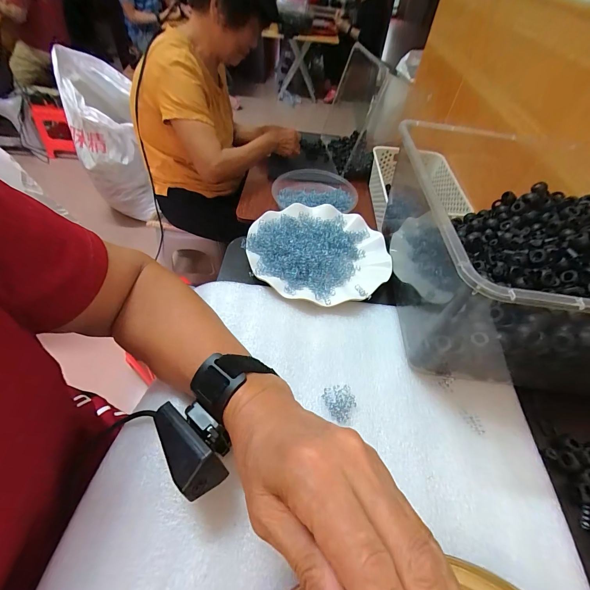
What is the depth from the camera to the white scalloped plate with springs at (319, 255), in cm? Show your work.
Edge pixels: (246, 257), (391, 257)
Actual span across the view ≈ 19.2 cm
Span in pixels = 391 - 246 = 145 px
Focal length ≈ 310 px
Depth = focal length × actual span / span in pixels = 310 × 19.2 / 145 = 41.0 cm
